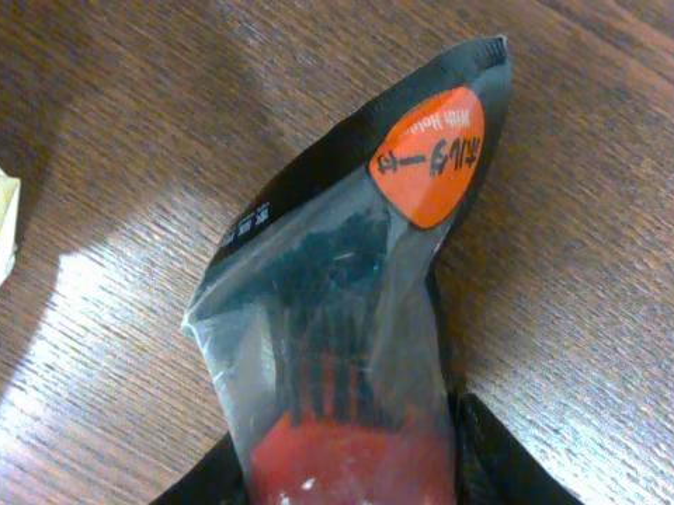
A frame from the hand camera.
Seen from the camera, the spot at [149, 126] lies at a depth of 0.101 m.
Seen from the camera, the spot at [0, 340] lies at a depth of 0.122 m.
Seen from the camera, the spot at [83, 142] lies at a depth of 0.105 m.
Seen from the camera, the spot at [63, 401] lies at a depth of 0.122 m.
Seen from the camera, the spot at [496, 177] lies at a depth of 0.087 m.
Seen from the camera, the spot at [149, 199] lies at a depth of 0.105 m.
